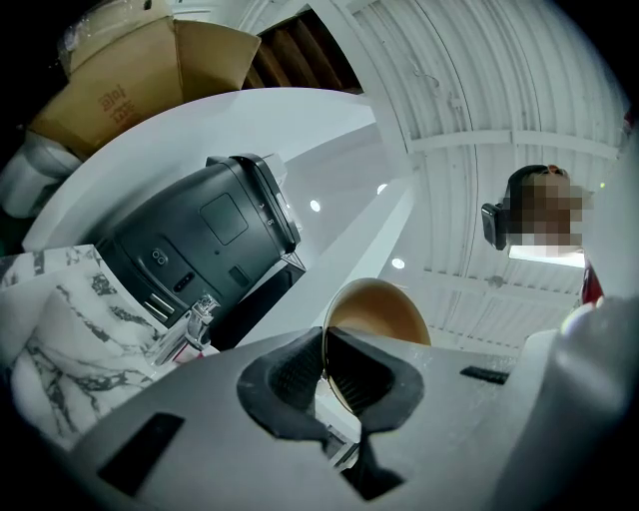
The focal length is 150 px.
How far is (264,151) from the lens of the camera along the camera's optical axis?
1272mm

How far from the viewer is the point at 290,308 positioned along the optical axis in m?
0.584

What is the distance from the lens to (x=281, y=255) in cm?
75.0

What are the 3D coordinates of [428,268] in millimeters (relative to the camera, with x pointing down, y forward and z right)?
(259, 2163, 1764)

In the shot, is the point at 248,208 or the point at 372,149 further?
the point at 372,149

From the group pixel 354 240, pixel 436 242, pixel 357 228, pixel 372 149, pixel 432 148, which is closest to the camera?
pixel 354 240

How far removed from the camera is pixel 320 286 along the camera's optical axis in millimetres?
616

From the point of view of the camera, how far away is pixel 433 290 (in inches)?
92.03

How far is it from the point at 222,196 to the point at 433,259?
8.577ft

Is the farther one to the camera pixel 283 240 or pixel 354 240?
pixel 354 240

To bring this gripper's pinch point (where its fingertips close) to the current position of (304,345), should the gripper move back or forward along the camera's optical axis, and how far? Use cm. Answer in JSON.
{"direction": "back", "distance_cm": 3.0}

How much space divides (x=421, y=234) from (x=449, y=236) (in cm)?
38.4

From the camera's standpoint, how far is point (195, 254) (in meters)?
0.418

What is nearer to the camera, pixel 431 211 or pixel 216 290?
pixel 216 290

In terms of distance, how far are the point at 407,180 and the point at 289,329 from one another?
1.551 meters

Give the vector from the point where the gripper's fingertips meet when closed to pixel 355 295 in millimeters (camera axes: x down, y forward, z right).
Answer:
(-13, 26, 24)

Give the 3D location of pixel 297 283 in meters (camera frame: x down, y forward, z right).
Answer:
(0.147, 0.705, -0.115)

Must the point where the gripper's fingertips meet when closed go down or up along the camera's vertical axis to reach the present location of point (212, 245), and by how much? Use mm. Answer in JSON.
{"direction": "up", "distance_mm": 82}

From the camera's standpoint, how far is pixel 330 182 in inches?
127.66

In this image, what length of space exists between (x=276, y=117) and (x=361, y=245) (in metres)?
0.975

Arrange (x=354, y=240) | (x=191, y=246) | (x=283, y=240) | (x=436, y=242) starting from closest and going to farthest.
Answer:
1. (x=191, y=246)
2. (x=283, y=240)
3. (x=354, y=240)
4. (x=436, y=242)

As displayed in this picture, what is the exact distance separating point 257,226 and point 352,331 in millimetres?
586

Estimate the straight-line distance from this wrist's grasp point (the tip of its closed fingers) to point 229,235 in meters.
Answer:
0.534

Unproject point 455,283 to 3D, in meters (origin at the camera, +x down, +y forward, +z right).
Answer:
(0.473, 1.840, 2.066)

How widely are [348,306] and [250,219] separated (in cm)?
54.7

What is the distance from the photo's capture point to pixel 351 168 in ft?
8.895

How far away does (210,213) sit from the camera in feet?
1.427
